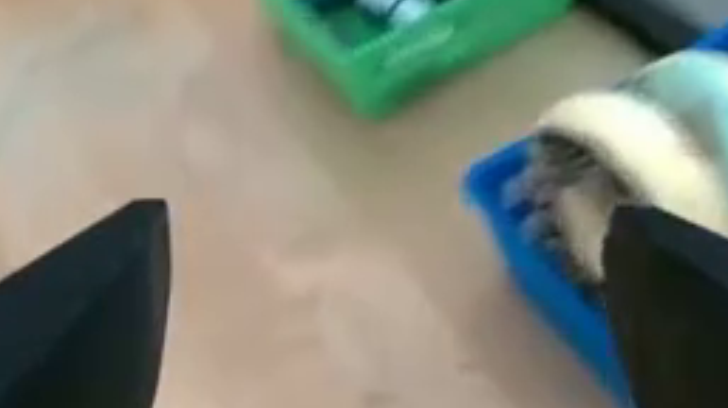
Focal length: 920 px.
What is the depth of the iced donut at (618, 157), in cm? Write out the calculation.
Physical size ≈ 5.5 cm
Edges: (537, 205), (700, 150)
Apparent size = √((700 − 537)² + (205 − 150)²) = 172 px
Distance from the camera = focal length × physical size ÷ apparent size = 920 × 5.5 ÷ 172 = 29.4 cm
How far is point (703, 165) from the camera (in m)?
0.276
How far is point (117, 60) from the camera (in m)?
0.493
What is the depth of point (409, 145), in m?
0.421
